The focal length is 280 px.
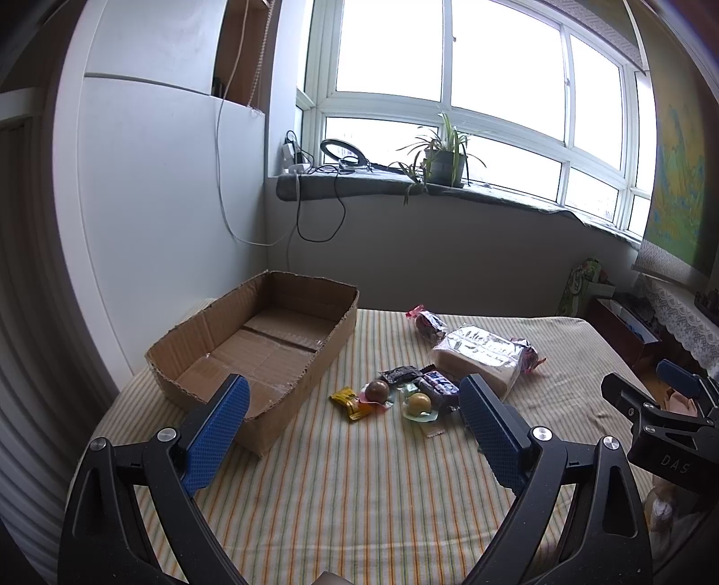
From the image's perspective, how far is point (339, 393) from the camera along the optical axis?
30.3 centimetres

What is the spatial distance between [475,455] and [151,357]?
36.2 centimetres

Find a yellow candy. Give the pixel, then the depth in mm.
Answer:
[348, 400], 285 mm

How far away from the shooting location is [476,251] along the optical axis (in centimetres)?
80.9

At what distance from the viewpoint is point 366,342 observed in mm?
394

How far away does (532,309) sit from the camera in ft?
2.955

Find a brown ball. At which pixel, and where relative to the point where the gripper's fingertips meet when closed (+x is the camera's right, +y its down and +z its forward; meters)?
[376,390], offset (0.024, 0.067, 0.164)

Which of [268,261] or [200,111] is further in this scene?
[268,261]

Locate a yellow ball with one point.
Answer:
[417, 401]

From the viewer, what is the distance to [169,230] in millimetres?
361

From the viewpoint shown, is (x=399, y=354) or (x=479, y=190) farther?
(x=479, y=190)

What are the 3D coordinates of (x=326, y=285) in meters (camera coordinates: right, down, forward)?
(-0.043, -0.020, 0.417)

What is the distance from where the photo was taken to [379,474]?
215mm

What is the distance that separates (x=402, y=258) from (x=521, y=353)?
55.7 centimetres

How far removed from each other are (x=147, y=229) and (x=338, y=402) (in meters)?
0.353

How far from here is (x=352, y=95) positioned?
120.1 cm

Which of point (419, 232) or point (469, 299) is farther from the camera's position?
point (469, 299)

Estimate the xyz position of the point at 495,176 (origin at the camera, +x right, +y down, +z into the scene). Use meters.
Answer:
(0.851, -0.738, 1.393)

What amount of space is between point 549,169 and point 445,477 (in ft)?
6.268

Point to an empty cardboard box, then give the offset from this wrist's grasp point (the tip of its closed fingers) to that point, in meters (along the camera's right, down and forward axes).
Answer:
[265, 341], offset (-0.125, 0.026, 0.243)

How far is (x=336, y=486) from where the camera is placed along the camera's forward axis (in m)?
0.201
